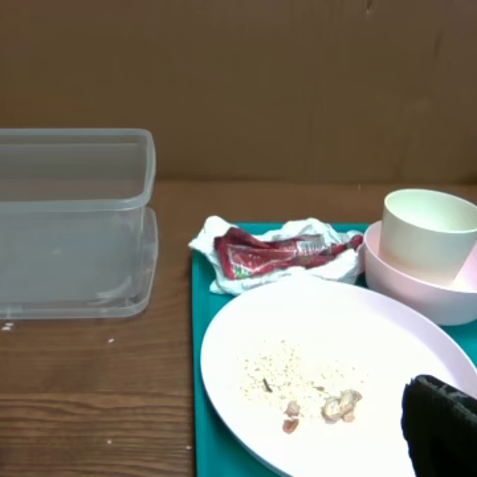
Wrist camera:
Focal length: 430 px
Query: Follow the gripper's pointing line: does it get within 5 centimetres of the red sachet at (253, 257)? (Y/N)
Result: N
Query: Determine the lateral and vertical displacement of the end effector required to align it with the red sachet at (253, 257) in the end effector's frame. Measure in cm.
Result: Shift 4.7 centimetres to the right and 11.1 centimetres down.
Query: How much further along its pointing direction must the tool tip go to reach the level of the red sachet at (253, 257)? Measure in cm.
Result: About 26.9 centimetres along the axis.
